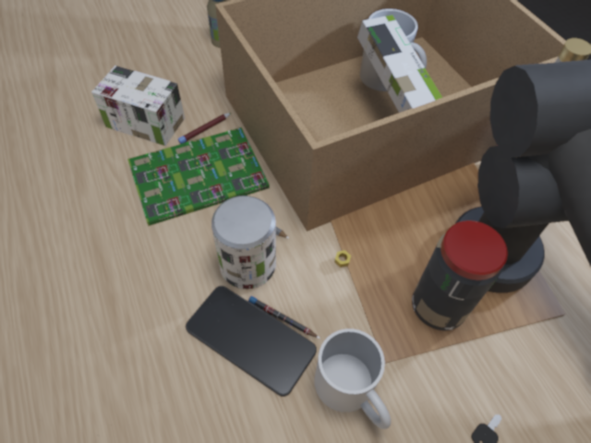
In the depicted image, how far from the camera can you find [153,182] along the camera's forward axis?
0.736 m

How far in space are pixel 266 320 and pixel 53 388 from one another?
0.836 feet

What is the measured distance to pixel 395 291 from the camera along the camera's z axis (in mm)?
656

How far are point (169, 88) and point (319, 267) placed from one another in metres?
0.348

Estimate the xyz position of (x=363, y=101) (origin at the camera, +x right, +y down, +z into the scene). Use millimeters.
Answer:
(114, -202, 851)

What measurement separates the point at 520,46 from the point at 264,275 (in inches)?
19.96

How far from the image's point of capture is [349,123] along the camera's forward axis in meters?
0.822

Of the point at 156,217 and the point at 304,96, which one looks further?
the point at 304,96

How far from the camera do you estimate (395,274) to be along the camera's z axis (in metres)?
0.669

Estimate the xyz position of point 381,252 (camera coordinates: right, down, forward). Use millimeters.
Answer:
(117, 42, 688)

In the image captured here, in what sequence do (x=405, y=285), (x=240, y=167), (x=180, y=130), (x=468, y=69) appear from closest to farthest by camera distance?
(x=405, y=285), (x=240, y=167), (x=180, y=130), (x=468, y=69)

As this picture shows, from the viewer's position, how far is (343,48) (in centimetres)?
88.0

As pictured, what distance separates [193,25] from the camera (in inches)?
37.76

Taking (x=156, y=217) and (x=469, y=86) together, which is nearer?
(x=156, y=217)

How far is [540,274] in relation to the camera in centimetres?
67.4

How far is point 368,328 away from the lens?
0.630m

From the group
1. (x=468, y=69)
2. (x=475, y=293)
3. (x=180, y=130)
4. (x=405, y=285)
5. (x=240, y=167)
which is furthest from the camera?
(x=468, y=69)

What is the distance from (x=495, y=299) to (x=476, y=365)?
0.095 meters

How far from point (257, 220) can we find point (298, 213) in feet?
0.450

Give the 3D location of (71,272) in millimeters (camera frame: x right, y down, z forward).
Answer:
(-293, 67, 662)

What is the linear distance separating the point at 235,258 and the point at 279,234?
0.120 metres

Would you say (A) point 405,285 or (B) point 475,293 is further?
(A) point 405,285

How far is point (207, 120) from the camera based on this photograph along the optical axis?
0.821 m
